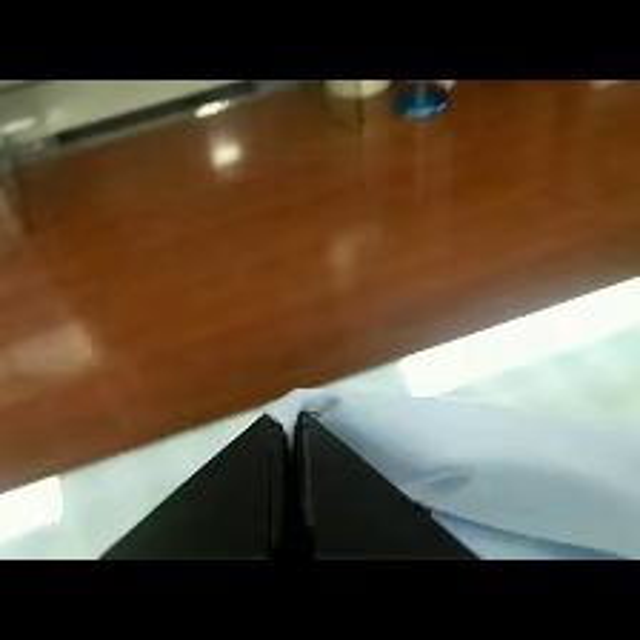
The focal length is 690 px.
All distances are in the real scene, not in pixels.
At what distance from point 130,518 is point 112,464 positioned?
83 millimetres

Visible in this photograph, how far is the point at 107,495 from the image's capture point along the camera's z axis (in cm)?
80.3

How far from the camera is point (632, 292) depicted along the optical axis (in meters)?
0.925

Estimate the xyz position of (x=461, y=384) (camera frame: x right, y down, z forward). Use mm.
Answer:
(204, 66, 857)

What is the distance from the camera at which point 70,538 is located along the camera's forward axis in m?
0.773

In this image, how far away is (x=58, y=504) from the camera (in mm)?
816

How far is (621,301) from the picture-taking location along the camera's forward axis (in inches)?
36.11

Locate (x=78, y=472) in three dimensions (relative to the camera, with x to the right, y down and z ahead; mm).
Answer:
(-267, 172, 833)

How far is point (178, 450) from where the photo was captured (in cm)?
83.8

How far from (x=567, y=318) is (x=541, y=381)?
11.5 centimetres

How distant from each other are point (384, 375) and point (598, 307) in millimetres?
304

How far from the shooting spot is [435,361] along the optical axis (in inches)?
35.02

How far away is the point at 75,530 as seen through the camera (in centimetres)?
77.8

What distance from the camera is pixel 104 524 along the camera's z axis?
2.556ft

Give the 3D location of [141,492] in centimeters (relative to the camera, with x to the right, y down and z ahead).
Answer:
(-18.3, 18.9, 80.0)

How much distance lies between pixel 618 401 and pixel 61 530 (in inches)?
26.33
